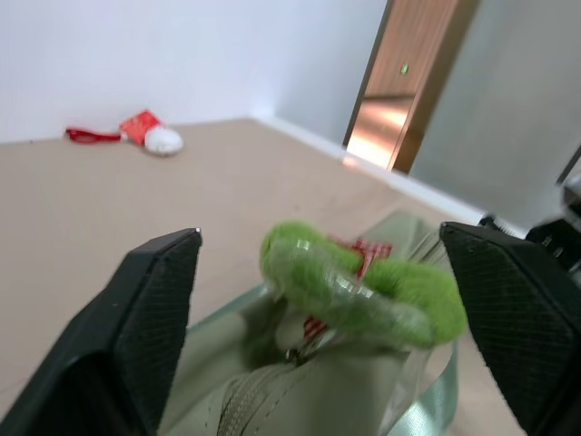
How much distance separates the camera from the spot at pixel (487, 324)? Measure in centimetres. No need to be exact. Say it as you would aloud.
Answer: eight centimetres
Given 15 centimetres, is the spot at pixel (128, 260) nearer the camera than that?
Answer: yes
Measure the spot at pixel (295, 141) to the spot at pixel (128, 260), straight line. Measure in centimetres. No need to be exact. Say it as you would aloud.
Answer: seventy-four centimetres
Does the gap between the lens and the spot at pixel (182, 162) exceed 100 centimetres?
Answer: no
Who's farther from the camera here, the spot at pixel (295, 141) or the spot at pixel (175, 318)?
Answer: the spot at pixel (295, 141)
